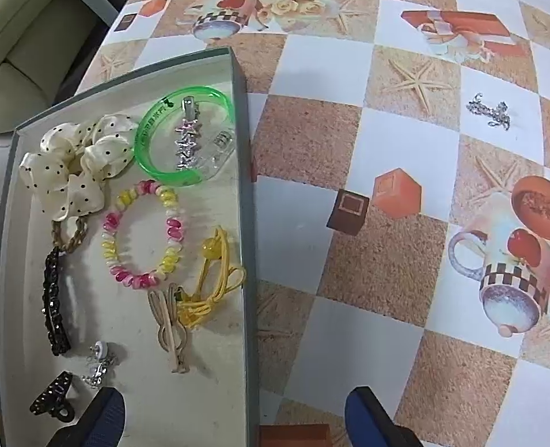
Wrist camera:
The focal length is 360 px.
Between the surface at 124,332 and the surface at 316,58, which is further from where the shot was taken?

The surface at 316,58.

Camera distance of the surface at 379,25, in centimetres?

Approx. 24.4 cm.

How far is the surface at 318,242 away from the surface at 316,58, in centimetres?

Approx. 14.2 cm.

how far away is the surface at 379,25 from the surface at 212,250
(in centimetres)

Approx. 21.9 cm.

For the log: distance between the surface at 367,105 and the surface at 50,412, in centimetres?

Approx. 31.3 cm.

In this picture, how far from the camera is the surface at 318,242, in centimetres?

Approx. 21.0 cm.

